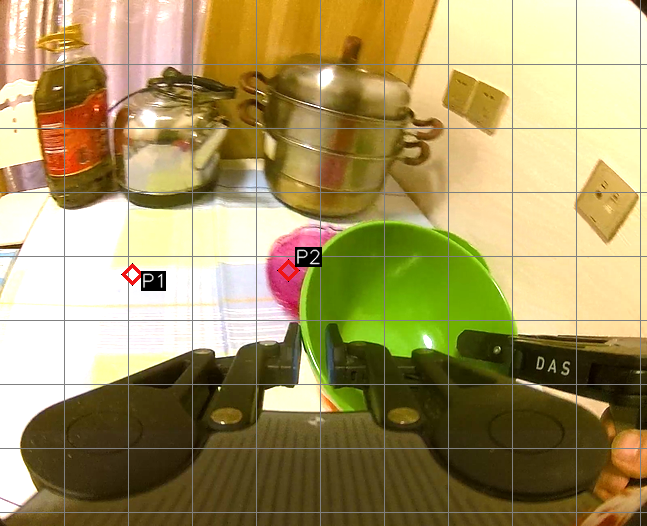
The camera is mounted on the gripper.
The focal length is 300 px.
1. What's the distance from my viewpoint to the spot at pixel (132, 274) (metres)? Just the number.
0.395
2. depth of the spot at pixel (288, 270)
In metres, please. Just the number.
0.433
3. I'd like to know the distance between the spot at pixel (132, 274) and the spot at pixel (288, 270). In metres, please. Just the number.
0.241
